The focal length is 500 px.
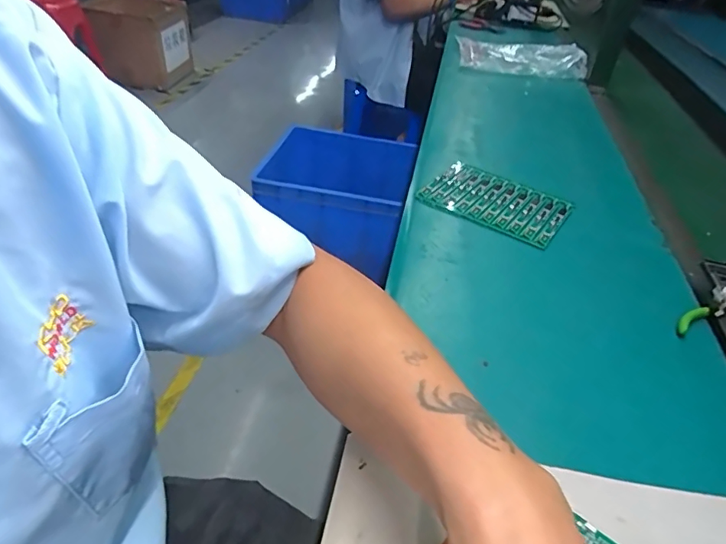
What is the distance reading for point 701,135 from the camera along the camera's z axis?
0.860 meters

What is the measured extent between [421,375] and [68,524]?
23.6 cm

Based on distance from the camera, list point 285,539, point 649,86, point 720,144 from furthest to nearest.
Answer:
point 649,86 → point 720,144 → point 285,539

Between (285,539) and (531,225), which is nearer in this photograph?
(285,539)

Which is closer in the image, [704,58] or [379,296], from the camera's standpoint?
[379,296]

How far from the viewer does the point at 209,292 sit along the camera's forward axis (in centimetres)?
31.4

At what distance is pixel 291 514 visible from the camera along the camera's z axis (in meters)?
0.471

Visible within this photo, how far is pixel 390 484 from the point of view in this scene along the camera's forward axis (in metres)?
0.312

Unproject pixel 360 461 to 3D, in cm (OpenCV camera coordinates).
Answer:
(-0.1, 12.1, 32.2)

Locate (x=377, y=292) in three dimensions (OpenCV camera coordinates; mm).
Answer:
(10, 13, 331)

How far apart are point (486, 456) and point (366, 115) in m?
1.786

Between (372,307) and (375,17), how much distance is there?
1553 millimetres

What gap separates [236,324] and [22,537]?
6.22 inches

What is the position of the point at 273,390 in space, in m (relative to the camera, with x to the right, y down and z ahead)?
(-0.221, 0.294, 1.253)

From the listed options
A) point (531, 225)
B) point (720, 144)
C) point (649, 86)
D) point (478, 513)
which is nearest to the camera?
point (478, 513)

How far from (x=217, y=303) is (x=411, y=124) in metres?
1.528

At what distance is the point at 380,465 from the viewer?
12.57 inches

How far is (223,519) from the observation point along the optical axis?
0.443 meters

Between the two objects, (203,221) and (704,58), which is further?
(704,58)

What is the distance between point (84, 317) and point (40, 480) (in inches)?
3.45

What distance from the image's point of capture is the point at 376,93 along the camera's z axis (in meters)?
1.740

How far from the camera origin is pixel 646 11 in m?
1.864

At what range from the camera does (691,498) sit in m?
0.307
